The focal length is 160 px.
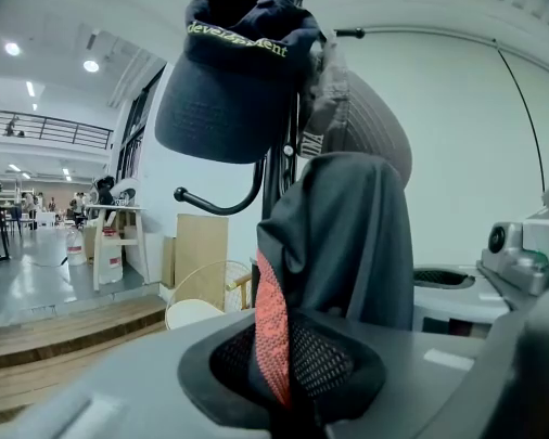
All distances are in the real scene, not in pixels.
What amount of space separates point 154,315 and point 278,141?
5.210 ft

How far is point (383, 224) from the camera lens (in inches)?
3.96

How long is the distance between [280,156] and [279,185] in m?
0.032

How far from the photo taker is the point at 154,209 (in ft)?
5.285

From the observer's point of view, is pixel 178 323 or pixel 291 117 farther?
pixel 178 323

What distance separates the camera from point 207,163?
47.65 inches

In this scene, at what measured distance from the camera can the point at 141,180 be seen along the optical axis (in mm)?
1875

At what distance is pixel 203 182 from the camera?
1.221 meters

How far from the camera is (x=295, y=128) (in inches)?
6.81

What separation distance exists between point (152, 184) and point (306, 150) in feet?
7.019

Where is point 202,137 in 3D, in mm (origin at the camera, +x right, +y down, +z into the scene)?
(-55, -64, 113)

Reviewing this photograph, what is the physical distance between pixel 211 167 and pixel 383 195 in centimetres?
128.3

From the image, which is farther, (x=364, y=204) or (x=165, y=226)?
(x=165, y=226)

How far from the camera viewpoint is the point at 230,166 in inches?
42.81

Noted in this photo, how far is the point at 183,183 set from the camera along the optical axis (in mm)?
1352

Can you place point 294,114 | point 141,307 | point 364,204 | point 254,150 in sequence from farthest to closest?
point 141,307 > point 294,114 > point 254,150 > point 364,204

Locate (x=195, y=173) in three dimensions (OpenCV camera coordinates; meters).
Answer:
(-0.656, -0.386, 1.276)

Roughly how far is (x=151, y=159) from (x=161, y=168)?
387 millimetres

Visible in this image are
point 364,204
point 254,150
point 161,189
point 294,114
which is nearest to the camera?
point 364,204

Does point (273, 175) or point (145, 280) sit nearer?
point (273, 175)

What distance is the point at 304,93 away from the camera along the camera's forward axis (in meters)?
0.150

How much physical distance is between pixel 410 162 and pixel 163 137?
212mm

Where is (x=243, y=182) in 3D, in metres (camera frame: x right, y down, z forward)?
(-0.197, -0.237, 1.025)
